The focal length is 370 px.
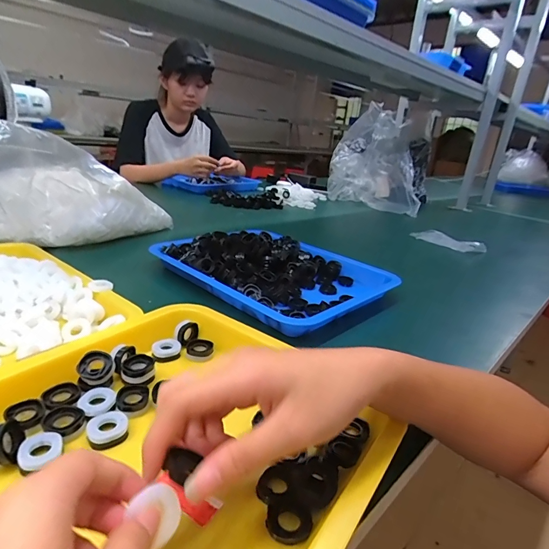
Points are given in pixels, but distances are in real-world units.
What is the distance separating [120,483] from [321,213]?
3.430 feet

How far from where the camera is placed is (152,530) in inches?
6.38

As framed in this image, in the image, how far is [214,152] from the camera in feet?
5.055

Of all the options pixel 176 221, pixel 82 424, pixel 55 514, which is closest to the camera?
pixel 55 514

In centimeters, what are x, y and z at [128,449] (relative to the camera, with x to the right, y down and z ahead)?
(-10.4, 12.5, 26.4)

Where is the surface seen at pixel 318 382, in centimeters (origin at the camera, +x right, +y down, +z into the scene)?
(2.4, 5.9, 20.5)

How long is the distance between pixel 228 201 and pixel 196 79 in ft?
1.783

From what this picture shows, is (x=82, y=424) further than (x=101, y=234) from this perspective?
No

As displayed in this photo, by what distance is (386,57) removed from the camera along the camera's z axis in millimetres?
906

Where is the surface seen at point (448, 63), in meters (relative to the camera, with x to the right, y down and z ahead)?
(0.537, -0.653, 1.147)

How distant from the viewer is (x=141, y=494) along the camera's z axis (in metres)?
0.174

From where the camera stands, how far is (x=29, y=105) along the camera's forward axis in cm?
114.8

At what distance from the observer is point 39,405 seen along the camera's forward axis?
27.6 centimetres

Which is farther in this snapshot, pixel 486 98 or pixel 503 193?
pixel 503 193

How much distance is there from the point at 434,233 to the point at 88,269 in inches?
31.24

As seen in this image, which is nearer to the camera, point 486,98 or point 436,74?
point 436,74

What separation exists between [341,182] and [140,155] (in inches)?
29.08

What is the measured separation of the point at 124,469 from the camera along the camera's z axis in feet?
0.572

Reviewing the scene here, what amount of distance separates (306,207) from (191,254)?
693mm

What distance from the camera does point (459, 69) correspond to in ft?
4.018

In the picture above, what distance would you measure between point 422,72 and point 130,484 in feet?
3.984

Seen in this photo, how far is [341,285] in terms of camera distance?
0.583 metres

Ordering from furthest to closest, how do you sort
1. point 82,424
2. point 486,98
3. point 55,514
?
point 486,98 → point 82,424 → point 55,514
